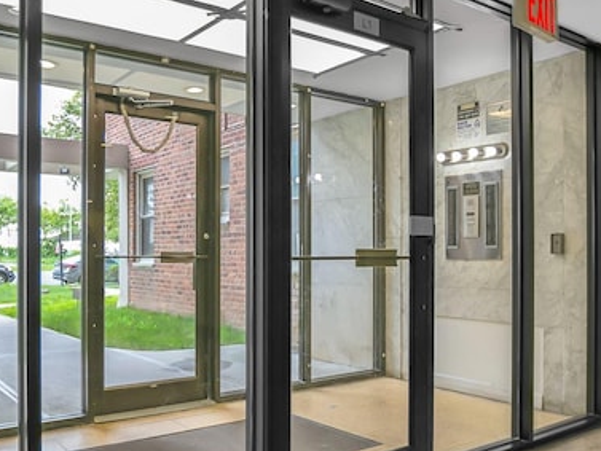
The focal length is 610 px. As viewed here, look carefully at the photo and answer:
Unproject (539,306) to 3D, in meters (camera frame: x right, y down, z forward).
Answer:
(1.81, 0.63, 4.74)

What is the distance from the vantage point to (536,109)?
4.71 metres

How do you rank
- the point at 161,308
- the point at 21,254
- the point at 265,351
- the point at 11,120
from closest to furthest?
the point at 21,254 → the point at 265,351 → the point at 11,120 → the point at 161,308

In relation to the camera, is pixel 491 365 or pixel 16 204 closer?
pixel 16 204

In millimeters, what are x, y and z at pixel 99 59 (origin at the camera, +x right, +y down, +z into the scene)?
(-1432, -1175, 4293)

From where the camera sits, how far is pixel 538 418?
444 centimetres

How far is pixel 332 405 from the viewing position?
13.8 feet

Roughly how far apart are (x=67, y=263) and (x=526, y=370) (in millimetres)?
3075

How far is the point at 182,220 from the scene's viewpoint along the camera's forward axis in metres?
4.71

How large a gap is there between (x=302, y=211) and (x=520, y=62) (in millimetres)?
1690

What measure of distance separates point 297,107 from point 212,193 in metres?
1.42

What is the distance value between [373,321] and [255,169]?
1.97 m

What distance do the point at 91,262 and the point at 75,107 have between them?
108 cm

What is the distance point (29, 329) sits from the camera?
80.9 inches

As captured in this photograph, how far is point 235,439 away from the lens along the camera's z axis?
3900 millimetres

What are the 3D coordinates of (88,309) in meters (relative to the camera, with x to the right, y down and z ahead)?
(-1.51, 0.60, 4.20)

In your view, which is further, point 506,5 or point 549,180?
point 549,180

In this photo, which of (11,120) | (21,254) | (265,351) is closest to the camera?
(21,254)

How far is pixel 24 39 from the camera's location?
210 cm

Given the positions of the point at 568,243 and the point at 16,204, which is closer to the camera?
the point at 16,204

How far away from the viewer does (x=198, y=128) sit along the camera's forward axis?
4.87 metres

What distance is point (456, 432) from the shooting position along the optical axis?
159 inches

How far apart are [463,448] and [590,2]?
9.17 ft
